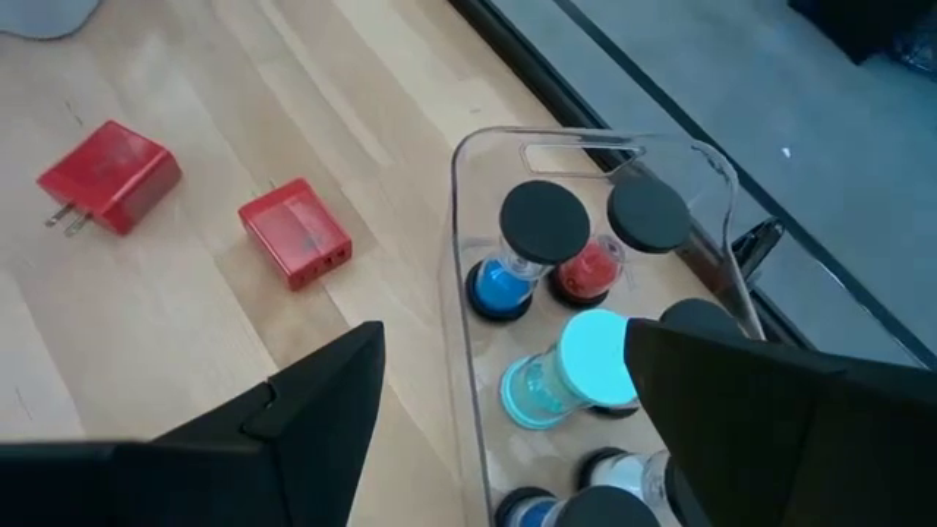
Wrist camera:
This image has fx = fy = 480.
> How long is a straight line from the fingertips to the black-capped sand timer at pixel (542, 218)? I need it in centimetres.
approx. 13.8 cm
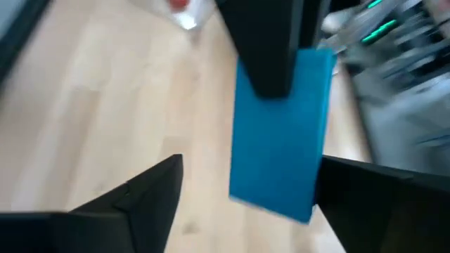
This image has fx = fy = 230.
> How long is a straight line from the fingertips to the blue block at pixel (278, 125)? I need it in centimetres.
approx. 3.0 cm
